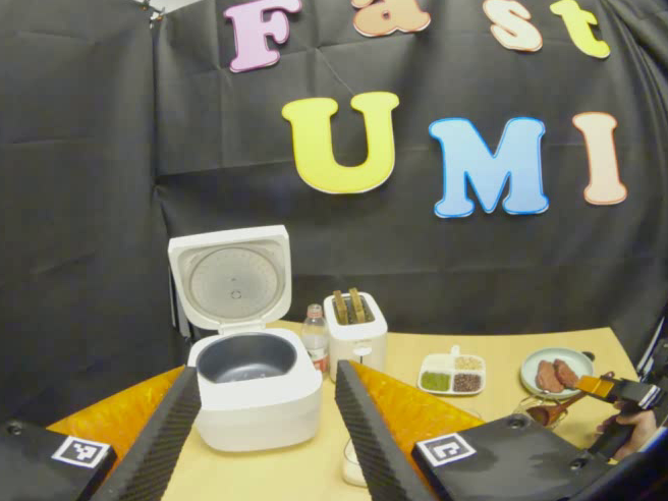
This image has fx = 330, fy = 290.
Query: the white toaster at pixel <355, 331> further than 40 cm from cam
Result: yep
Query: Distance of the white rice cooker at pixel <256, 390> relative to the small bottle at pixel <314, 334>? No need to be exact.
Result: about 27 cm
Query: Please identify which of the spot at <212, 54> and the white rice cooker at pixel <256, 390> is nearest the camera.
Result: the white rice cooker at pixel <256, 390>
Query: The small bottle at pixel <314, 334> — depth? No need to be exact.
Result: about 76 cm
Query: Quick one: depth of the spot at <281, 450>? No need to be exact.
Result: about 52 cm
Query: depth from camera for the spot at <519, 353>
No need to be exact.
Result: about 74 cm
